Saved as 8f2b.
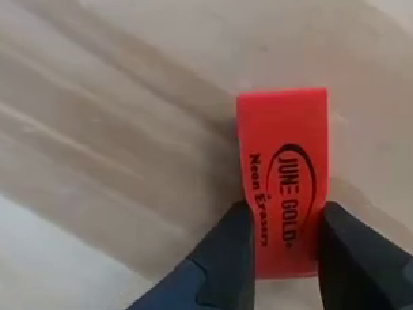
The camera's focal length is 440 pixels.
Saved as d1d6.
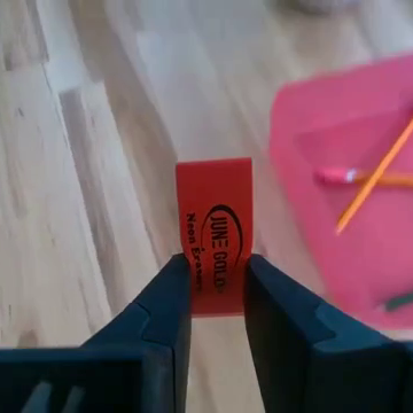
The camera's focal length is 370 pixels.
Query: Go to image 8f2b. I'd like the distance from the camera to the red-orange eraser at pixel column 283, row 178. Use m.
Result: 0.099
